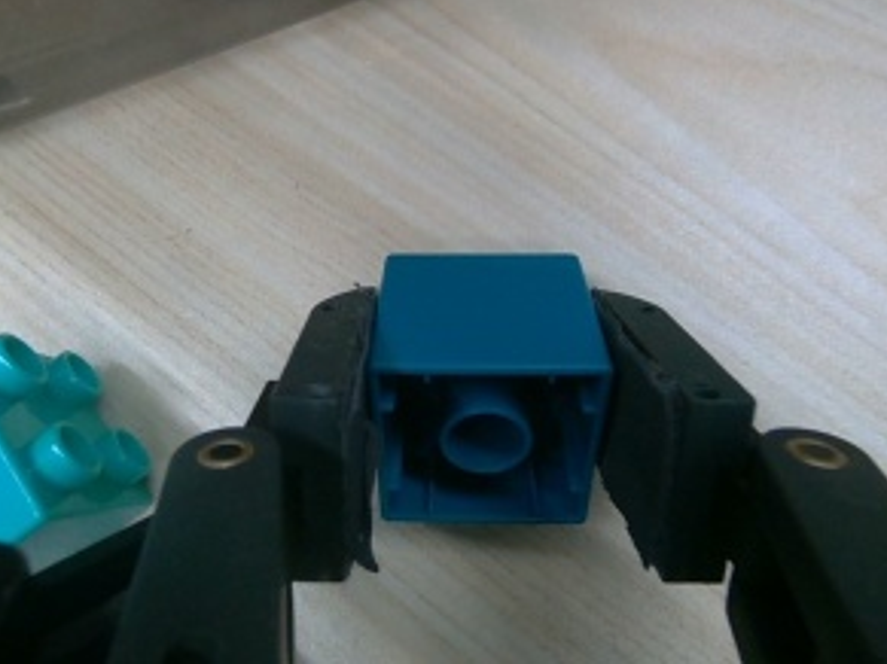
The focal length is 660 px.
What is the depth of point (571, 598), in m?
0.107
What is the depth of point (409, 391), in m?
0.089
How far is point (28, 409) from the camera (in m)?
0.094
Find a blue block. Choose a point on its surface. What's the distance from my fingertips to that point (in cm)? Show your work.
Where the fingertips would meet: at (477, 349), depth ≈ 11.2 cm
Blue block: at (492, 360), depth ≈ 8.1 cm
Ahead = object depth - fingertip depth = 8.1 - 11.2 = -3.1 cm
Right of the fingertips ≈ -0.1 cm
Down from the fingertips ≈ -0.1 cm
Straight-line distance = sqrt(ahead^2 + right^2 + down^2) = sqrt((-3.1)^2 + (-0.1)^2 + (-0.1)^2) = 3.1 cm
